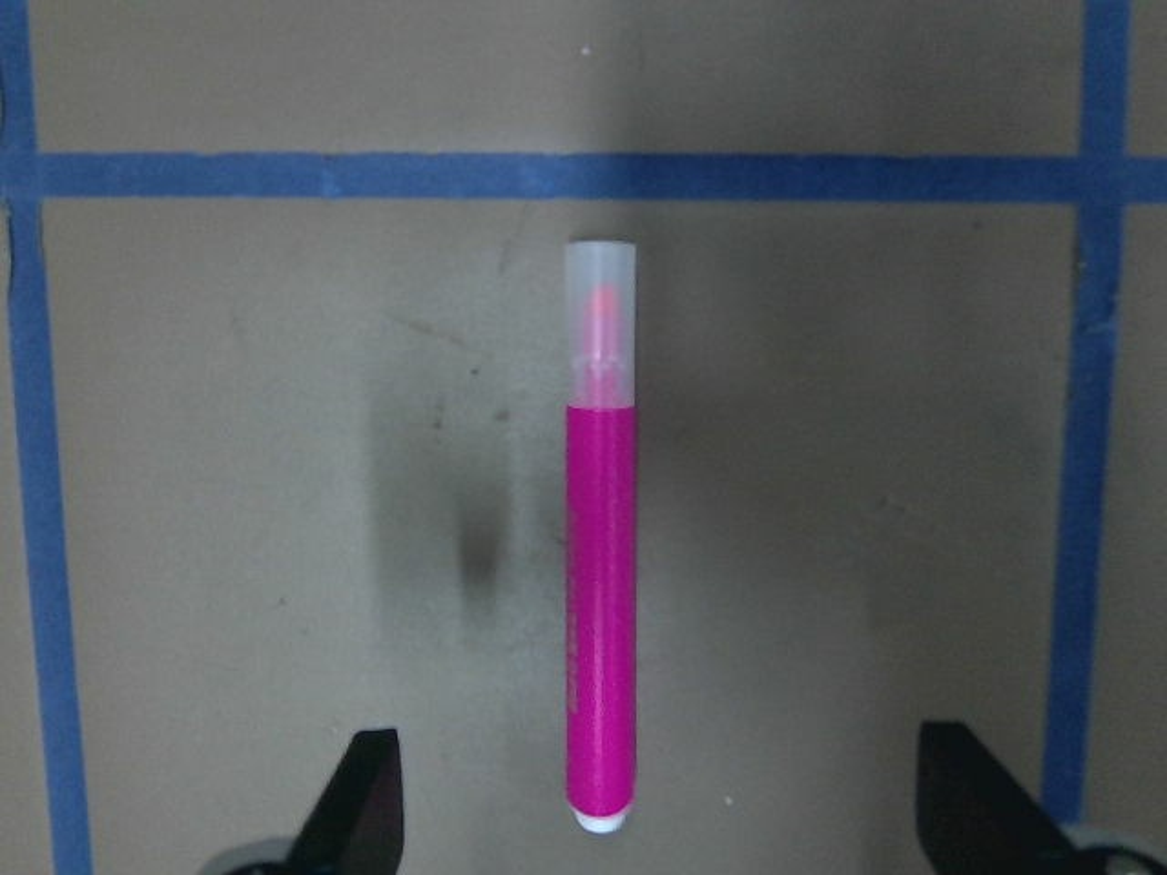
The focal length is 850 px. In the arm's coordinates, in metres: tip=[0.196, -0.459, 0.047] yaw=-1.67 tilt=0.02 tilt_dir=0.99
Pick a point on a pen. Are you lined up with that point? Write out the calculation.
Pen: at (602, 584)
Where the gripper would land: (646, 668)
Offset right in the image ~ -0.010 m
Offset up in the image ~ 0.025 m
Image right, in the arm's axes = (cos(yaw), sin(yaw)) = (cos(-1.67), sin(-1.67)) = (-0.099, -0.995)
Image up, in the arm's axes = (-sin(yaw), cos(yaw)) = (0.995, -0.099)
Move = offset right * image right + offset up * image up = -0.010 * (-0.099, -0.995) + 0.025 * (0.995, -0.099) = (0.026, 0.007) m
Target = tip + move = (0.196, -0.459) + (0.026, 0.007) = (0.222, -0.452) m
Length of the move = sqrt(0.026**2 + 0.007**2) = 0.027 m
Lined up (within 0.02 m)? 0.027 >= 0.02, so no
